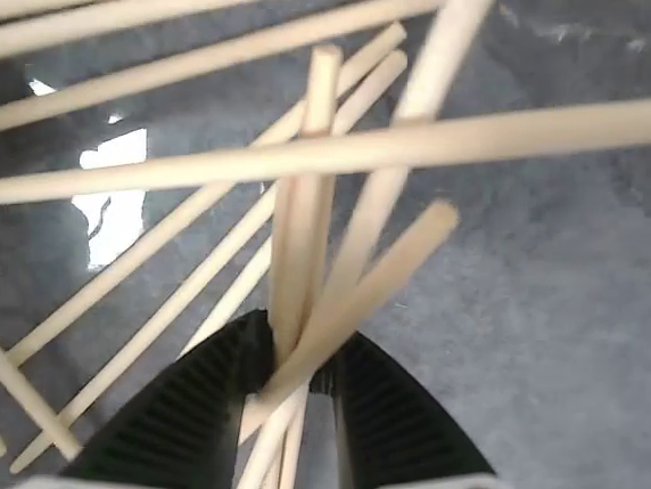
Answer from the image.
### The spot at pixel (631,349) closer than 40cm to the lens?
yes

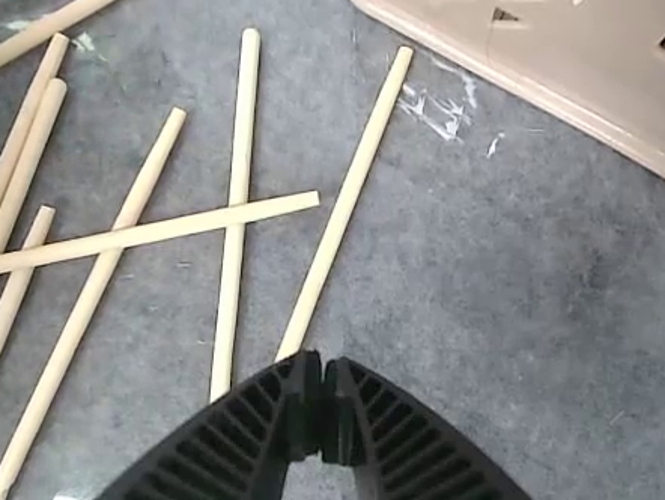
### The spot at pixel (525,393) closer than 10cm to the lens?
no

